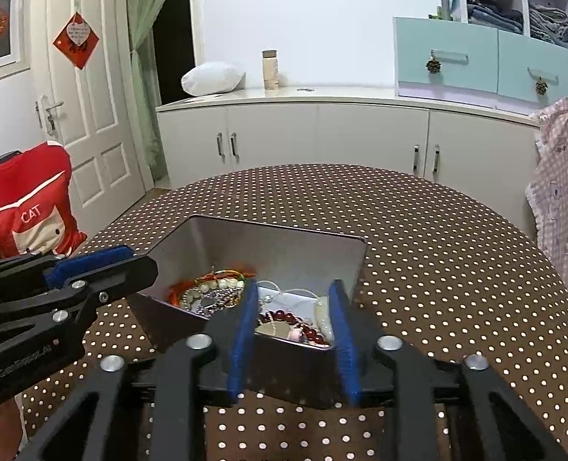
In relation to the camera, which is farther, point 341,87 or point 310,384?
point 341,87

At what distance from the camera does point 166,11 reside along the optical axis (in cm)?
161.6

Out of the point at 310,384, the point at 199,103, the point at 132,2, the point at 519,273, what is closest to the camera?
the point at 310,384

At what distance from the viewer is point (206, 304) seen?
0.736 ft

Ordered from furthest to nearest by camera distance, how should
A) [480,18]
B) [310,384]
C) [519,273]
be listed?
[480,18], [519,273], [310,384]

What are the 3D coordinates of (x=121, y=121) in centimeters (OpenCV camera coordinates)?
(-122.6, -80.3, 185.4)

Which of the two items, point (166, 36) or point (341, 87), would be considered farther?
point (166, 36)

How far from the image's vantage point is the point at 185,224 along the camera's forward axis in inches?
8.84

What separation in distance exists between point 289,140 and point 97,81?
1552 millimetres

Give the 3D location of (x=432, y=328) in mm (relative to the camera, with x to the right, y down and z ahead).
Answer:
(110, 74, 190)

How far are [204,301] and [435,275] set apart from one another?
20.1cm

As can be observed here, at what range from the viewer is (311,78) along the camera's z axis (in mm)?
1283

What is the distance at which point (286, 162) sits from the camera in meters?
1.062

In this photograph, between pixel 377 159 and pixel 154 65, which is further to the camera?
pixel 154 65

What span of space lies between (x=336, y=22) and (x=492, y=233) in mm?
1255

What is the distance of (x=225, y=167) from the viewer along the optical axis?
1.182 meters

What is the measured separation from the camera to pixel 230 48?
1352mm

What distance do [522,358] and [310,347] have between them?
0.169 m

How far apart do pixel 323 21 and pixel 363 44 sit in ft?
0.721

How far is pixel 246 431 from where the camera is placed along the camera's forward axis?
142mm

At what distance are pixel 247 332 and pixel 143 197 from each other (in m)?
2.412

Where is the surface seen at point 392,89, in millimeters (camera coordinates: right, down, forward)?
(473, -618, 1119)

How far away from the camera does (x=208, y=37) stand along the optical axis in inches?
53.52
